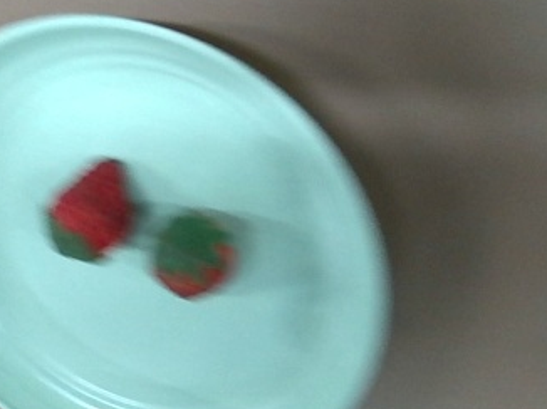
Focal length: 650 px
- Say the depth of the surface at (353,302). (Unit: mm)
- 232 mm
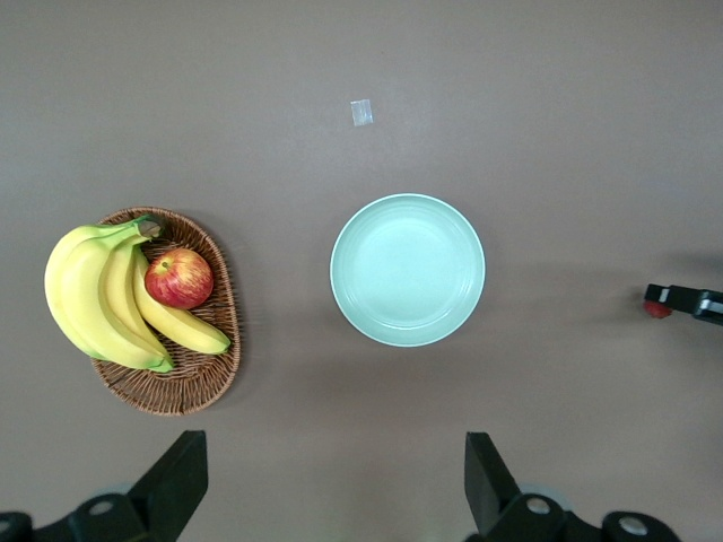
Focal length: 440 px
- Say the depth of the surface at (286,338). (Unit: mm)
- 601 mm
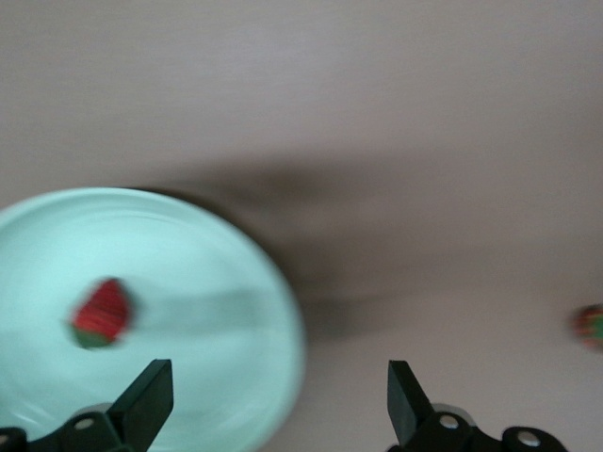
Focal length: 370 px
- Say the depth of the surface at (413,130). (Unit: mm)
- 214 mm
